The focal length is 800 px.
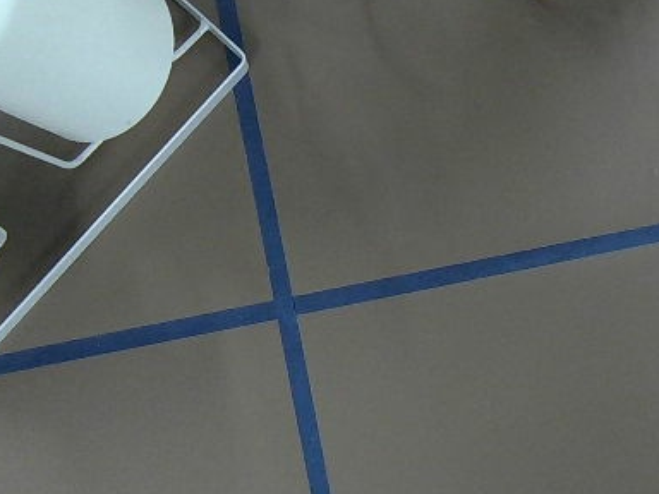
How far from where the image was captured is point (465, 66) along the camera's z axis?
1.384ft

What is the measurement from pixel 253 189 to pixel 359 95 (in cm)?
7.5

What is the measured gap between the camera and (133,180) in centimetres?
41.5

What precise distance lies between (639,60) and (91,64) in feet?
0.928

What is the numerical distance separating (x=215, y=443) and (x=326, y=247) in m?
0.114

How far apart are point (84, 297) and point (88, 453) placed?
0.257ft

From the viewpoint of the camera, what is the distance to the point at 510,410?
407 mm

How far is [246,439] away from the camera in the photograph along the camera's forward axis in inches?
16.10

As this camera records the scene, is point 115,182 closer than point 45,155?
No

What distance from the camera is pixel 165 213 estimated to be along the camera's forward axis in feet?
1.375

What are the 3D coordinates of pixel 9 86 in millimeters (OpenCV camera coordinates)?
(-110, -55, 285)

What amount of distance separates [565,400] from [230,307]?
0.590 feet

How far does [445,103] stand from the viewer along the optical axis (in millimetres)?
420

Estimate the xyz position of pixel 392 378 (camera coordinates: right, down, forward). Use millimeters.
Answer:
(32, 68, 410)

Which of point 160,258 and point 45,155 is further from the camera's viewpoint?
point 160,258

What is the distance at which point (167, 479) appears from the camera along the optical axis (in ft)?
1.340

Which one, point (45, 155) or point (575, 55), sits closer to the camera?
point (45, 155)

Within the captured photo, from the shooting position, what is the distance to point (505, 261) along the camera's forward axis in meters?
0.413

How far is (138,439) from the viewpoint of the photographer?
0.410 metres

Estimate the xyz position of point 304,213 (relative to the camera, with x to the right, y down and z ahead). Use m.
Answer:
(-0.013, -0.017, 0.418)

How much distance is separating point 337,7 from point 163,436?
0.240 meters
